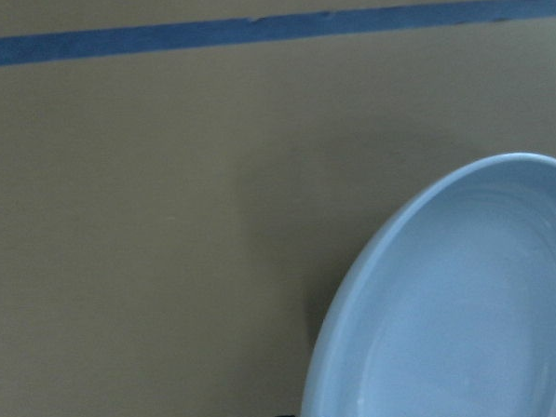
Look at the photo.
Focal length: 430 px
### The spot at (301, 146) — depth (centimetres)? Tell me briefly.
The depth is 19.4 cm.

### how far between the spot at (389, 253) and the spot at (431, 105)
(Unit: centimetres) Tell me briefly.
The distance is about 8.2 cm.

### Which object has the greater depth, the spot at (543, 359) or the spot at (230, 255)? Tell me briefly.
The more distant is the spot at (543, 359).

### Depth of the spot at (431, 105) from the viewer (centimetres)? Tell me briefly.
It's roughly 21.2 cm from the lens.

